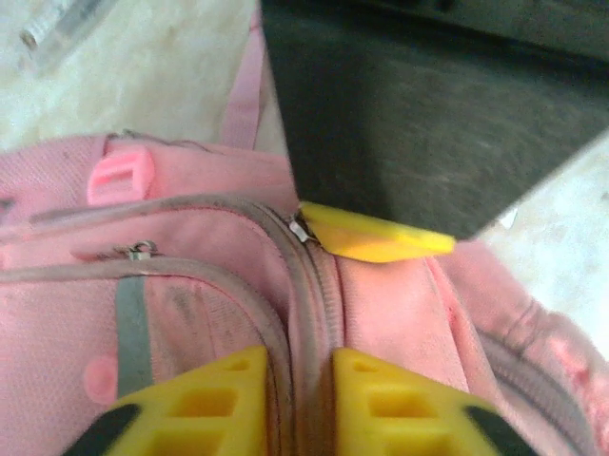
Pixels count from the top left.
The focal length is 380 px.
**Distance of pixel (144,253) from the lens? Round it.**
5 inches

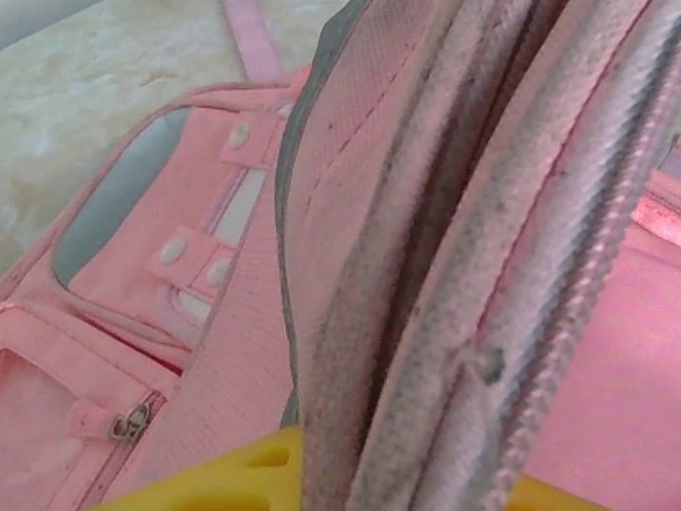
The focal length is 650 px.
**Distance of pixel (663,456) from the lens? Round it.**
9 inches

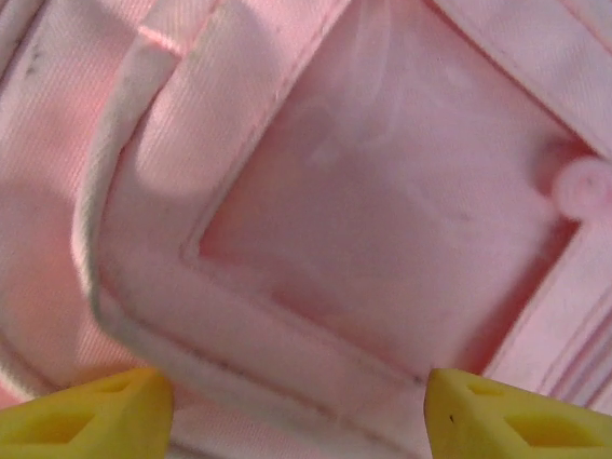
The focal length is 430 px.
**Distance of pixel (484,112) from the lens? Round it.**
4 inches

